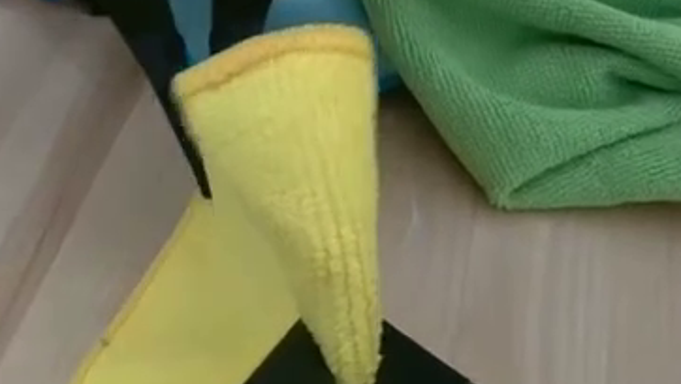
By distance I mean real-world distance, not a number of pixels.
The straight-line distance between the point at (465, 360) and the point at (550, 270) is 0.05m.
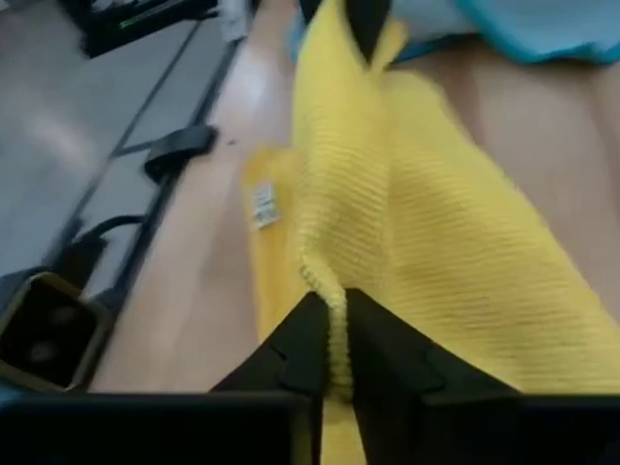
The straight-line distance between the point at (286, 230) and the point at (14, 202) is 2.55m.
